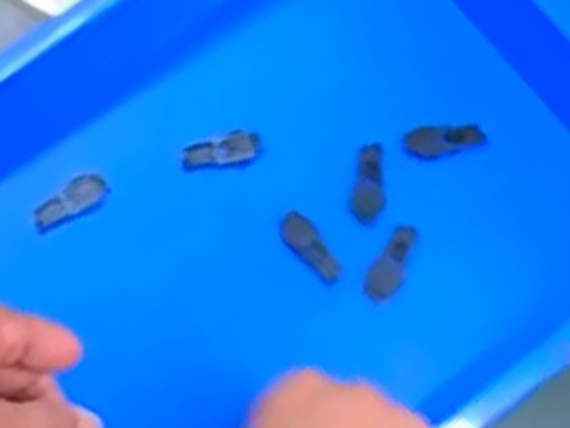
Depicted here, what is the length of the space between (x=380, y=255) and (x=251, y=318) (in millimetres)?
68

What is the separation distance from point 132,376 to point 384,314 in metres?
0.121

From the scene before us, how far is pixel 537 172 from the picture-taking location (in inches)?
25.33

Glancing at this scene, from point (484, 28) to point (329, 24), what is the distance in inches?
2.96

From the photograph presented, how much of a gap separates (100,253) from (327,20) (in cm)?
16.0

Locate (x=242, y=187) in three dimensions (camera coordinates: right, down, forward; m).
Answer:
(-0.021, -0.013, 0.648)

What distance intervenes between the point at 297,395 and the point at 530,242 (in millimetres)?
168

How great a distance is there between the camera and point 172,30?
0.652 metres

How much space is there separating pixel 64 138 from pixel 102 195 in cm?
3.4

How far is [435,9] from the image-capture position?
0.656 m

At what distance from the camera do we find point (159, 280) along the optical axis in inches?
25.14

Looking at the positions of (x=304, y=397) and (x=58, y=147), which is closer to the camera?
(x=304, y=397)

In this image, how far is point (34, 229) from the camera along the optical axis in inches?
25.12

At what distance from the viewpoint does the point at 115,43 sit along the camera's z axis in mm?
644

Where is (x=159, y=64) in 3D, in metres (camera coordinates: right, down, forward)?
(-0.061, -0.073, 0.654)

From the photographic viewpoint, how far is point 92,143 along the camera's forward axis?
648 mm

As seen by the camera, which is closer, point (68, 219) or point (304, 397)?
point (304, 397)

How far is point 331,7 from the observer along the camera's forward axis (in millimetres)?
662

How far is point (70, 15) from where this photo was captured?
2.073 feet

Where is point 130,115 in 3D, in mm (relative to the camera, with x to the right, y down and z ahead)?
(-76, -48, 652)
